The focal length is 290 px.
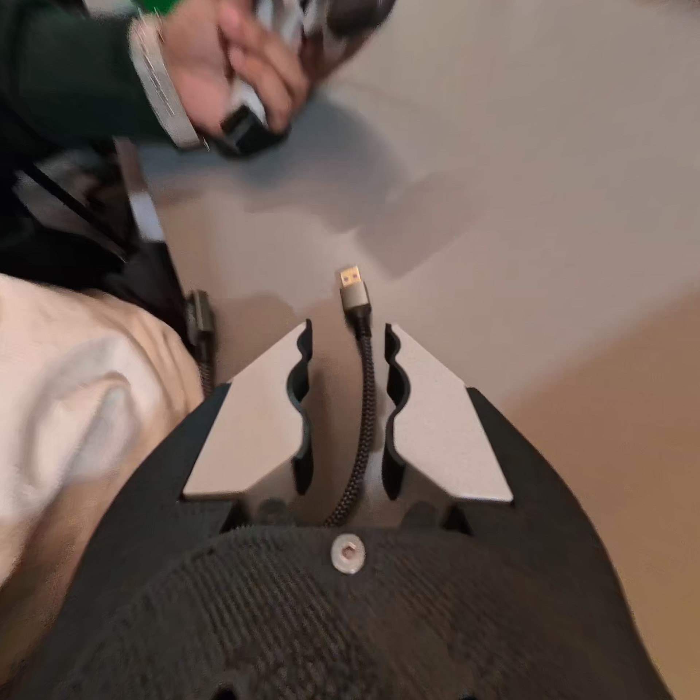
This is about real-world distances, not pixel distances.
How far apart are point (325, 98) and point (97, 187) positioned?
59.33 inches

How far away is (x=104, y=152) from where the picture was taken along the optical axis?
54.46 inches

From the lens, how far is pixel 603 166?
0.638ft

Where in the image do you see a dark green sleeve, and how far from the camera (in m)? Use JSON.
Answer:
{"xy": [60, 76], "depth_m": 0.199}

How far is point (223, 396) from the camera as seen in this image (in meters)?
0.09

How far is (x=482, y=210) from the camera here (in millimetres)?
194

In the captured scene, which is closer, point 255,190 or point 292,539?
point 292,539

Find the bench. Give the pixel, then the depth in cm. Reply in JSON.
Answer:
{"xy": [530, 189], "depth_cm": 19.6}

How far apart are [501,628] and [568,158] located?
26.5 cm

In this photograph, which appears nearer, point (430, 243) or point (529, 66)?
point (430, 243)

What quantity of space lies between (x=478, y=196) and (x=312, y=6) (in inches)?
6.31

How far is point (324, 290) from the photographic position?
188 millimetres

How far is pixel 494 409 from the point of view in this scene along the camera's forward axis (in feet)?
0.28

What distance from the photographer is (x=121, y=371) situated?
0.681 feet

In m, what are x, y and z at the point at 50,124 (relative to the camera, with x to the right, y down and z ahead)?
(-0.224, -0.169, 0.220)

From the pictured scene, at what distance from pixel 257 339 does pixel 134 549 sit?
135mm

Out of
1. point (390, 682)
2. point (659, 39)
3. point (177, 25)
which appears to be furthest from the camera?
point (659, 39)

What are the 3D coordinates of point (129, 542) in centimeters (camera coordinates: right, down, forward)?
(-4.1, 3.6, 5.4)

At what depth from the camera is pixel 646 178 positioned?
18.8 cm
